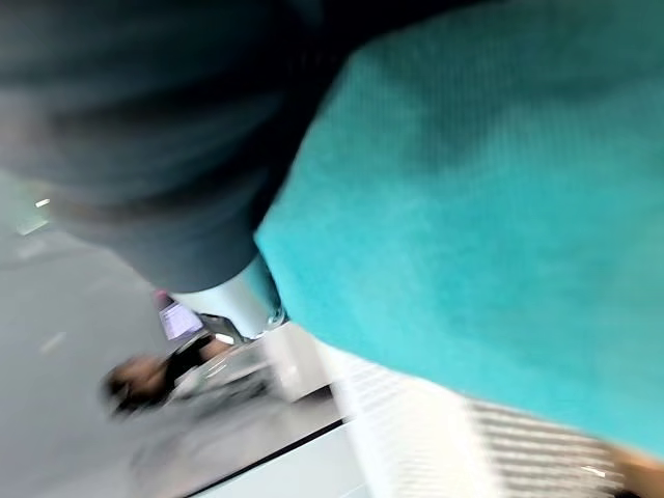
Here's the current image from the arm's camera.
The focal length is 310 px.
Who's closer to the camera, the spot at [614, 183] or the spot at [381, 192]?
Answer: spot at [614, 183]
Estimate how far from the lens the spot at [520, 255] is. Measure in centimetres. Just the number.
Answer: 6.8
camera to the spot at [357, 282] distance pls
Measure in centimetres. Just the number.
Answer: 7.5
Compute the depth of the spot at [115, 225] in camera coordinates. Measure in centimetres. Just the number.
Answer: 6.7
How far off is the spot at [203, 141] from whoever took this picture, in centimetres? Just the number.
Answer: 5.9
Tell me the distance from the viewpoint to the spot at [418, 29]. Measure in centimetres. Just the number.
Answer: 6.9
